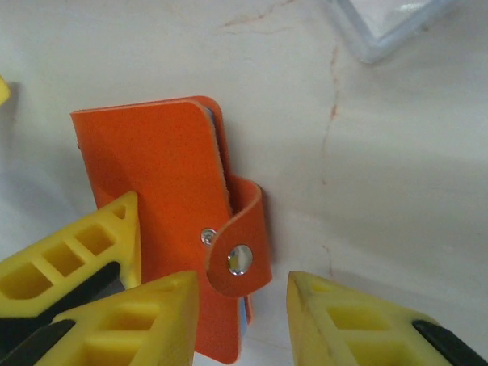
Input: For this image, determine the depth of the orange cover near (161, 151). In centimetres, please. Leave out the unit.
Output: 11.4
Input: In the wrist cam view, is the orange cover near (161, 151) up or down from where the gripper points, and by how much in centimetres?
Output: up 2.8
Input: Which way is the orange cover near (161, 151), left or right of the gripper jaws?
Output: left
